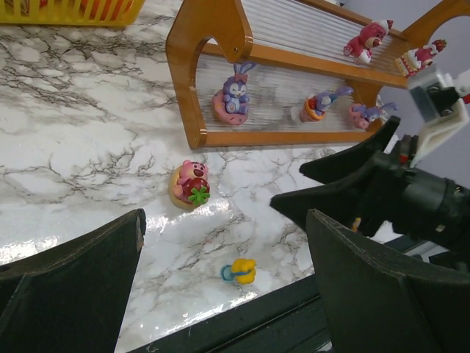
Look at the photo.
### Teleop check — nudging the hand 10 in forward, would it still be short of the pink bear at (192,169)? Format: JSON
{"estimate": false}

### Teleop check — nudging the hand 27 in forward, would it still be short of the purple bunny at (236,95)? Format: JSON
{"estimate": false}

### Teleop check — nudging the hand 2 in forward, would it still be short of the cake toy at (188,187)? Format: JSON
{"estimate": true}

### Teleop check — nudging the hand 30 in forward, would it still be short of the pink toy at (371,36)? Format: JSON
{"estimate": false}

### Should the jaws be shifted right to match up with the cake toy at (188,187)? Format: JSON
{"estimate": false}

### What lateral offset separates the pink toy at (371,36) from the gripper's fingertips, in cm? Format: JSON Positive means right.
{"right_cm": 19.9}

